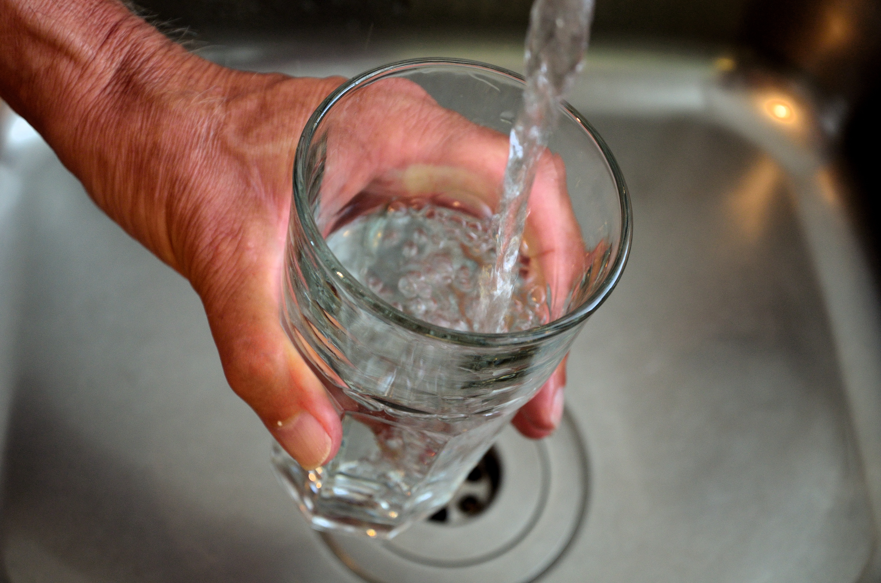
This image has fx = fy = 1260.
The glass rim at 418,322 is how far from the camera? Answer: It's about 28.4 cm away.
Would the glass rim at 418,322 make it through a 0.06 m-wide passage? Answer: No.
